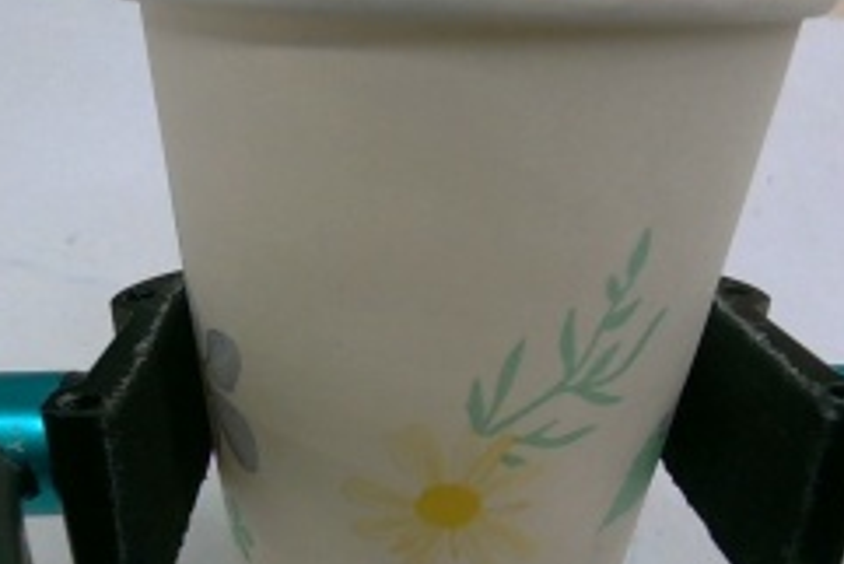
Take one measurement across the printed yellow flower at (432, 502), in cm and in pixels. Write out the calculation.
True size ≈ 1.7 cm
Opposite edges: (358, 502), (527, 502)
Apparent size = 527 - 358 = 169 px
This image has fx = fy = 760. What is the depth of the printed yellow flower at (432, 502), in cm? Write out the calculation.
Distance from the camera = focal length * true size / apparent size = 760 * 1.7 / 169 = 7.6 cm
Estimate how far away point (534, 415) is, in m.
0.07
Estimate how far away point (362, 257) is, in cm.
6.3
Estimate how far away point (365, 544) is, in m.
0.08
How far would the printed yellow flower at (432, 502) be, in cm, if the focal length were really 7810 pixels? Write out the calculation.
Distance from the camera = focal length * true size / apparent size = 7810 * 1.7 / 169 = 78.6 cm
